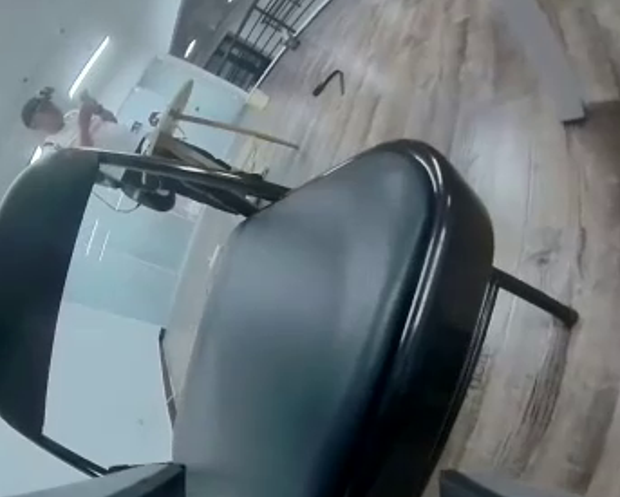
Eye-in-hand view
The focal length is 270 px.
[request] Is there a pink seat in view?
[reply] no
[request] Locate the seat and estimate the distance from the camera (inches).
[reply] (x=304, y=393), 4.3 inches
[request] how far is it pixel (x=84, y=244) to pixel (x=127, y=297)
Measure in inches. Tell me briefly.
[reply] Just about 48.6 inches.
